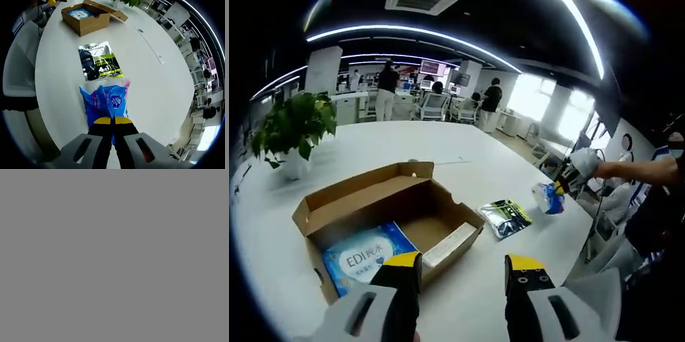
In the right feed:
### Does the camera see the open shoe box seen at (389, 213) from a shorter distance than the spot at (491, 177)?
yes

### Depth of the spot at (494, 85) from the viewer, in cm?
285.5 cm

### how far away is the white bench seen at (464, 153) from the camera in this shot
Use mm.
703 mm

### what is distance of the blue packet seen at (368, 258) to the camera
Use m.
0.197 m

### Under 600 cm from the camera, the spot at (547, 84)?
yes

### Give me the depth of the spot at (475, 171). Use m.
0.593 m

